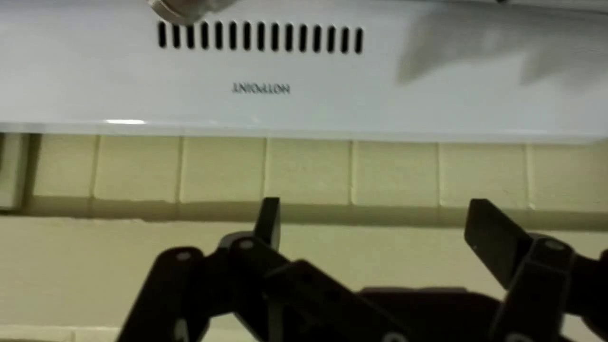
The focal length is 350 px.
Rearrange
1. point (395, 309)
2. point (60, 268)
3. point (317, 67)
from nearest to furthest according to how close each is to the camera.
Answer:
point (395, 309), point (317, 67), point (60, 268)

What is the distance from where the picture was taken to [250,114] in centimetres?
28.0

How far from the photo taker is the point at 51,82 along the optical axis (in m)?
0.275

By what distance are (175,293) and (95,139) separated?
12.08 inches

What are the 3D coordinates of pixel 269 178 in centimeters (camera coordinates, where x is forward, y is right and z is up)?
(33.0, -3.5, -0.6)

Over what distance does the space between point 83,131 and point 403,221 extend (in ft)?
0.963

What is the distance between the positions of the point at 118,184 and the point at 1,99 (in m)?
0.109

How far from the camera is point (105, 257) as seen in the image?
306 millimetres

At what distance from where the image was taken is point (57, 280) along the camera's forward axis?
304 millimetres

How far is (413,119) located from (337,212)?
10.7 centimetres

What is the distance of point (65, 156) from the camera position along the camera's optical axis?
337 millimetres

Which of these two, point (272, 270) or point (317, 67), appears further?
point (317, 67)

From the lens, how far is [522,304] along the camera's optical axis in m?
0.081

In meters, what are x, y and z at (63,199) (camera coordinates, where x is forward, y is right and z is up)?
(0.332, -0.230, -0.026)

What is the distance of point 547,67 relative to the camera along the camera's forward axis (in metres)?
0.280

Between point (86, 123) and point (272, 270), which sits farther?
point (86, 123)

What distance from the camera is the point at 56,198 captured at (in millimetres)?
332

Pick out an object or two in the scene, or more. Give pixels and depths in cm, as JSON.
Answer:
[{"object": "wall", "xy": [308, 175], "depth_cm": 33.0}]
